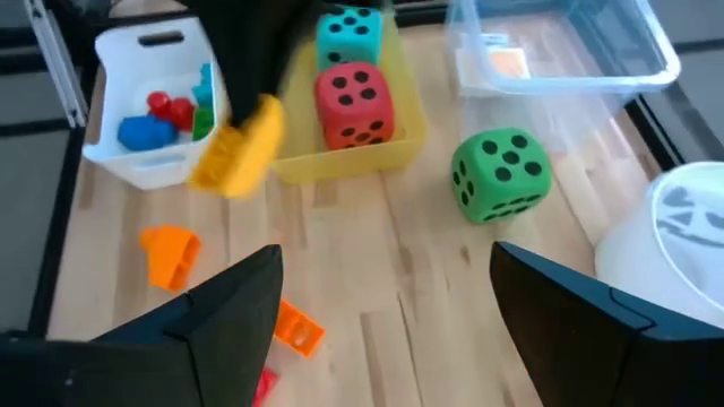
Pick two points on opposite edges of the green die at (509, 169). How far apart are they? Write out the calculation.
True size ≈ 10.1 cm
Edge pixels: (454, 188), (547, 157)
Size in pixels = √((547 − 454)² + (188 − 157)²) = 98 px
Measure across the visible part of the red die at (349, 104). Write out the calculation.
True size ≈ 8.2 cm
Edge pixels: (317, 110), (391, 98)
Size in pixels = √((391 − 317)² + (110 − 98)²) = 75 px
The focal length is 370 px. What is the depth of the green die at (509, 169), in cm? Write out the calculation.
Distance from the camera = focal length × true size ÷ size in pixels = 370 × 10.1 ÷ 98 = 38.1 cm
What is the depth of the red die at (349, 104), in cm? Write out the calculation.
Distance from the camera = focal length × true size ÷ size in pixels = 370 × 8.2 ÷ 75 = 40.5 cm
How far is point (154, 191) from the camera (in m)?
0.444
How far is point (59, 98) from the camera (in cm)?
50.6
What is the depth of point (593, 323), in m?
0.067
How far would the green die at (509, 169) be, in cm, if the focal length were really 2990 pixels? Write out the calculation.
Distance from the camera = focal length × true size ÷ size in pixels = 2990 × 10.1 ÷ 98 = 308.2 cm
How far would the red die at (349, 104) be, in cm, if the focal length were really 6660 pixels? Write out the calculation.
Distance from the camera = focal length × true size ÷ size in pixels = 6660 × 8.2 ÷ 75 = 728.2 cm
